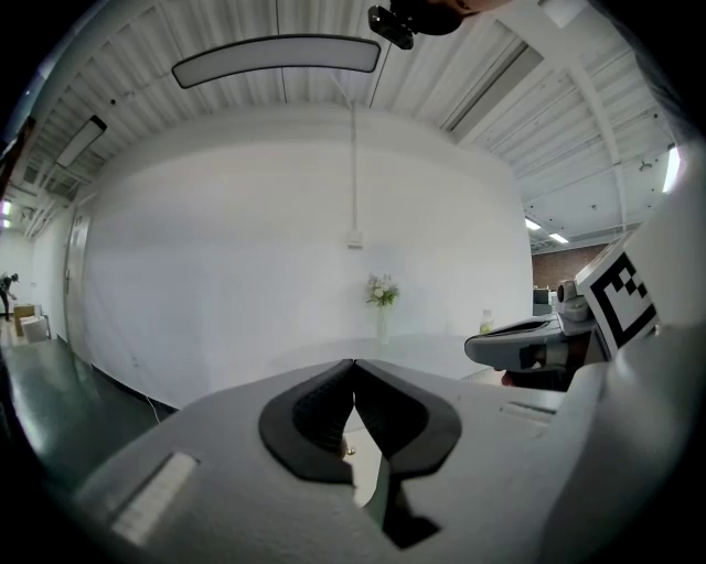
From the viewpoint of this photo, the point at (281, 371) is 85 centimeters away.
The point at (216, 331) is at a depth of 79 centimeters.
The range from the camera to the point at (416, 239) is 101 centimeters.
